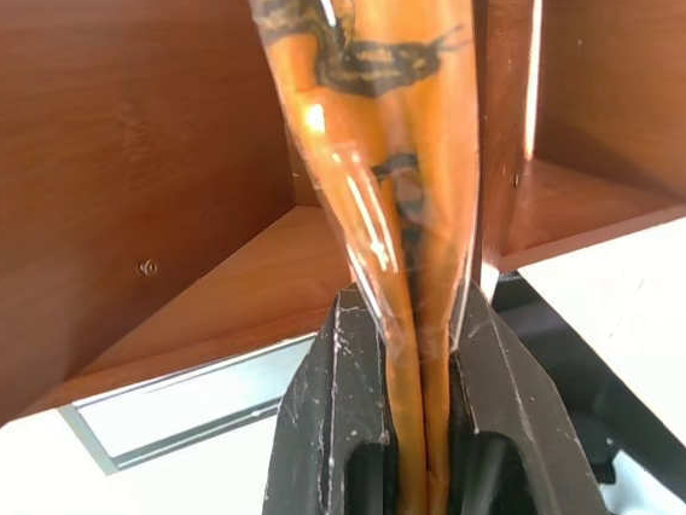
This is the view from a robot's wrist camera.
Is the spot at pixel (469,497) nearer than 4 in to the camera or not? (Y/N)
Y
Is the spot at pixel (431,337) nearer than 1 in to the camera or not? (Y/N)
N
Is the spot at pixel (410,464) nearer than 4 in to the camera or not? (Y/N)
Y
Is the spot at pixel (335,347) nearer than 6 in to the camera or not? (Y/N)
Y
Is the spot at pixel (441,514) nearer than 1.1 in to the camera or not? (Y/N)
N
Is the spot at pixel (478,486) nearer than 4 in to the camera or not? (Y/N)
Y
